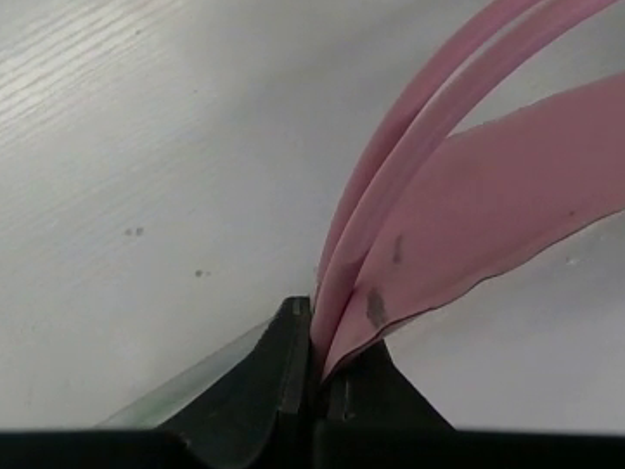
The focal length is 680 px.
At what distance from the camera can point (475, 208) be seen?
0.103m

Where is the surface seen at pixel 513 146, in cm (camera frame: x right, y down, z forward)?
(3.3, -1.4, 11.0)

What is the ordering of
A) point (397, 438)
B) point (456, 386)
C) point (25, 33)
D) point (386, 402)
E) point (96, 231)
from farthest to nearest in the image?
1. point (456, 386)
2. point (96, 231)
3. point (25, 33)
4. point (386, 402)
5. point (397, 438)

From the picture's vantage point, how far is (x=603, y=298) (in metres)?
0.408

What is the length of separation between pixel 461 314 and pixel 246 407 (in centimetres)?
32.5

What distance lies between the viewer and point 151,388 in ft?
1.288

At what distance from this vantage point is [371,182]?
11.2cm

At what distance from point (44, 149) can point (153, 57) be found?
0.071 m

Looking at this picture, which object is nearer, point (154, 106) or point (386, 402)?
point (386, 402)

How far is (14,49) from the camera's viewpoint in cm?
32.9

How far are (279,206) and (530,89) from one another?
15.3 centimetres

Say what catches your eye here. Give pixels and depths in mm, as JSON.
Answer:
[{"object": "headband", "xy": [567, 144], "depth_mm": 104}]

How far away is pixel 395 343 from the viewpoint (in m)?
0.398

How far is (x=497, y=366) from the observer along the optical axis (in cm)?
41.3

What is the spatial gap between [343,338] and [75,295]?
0.949 feet

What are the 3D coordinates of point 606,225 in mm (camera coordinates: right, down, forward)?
(175, -5, 393)

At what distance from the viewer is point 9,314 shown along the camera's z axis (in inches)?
14.47

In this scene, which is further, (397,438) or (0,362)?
(0,362)
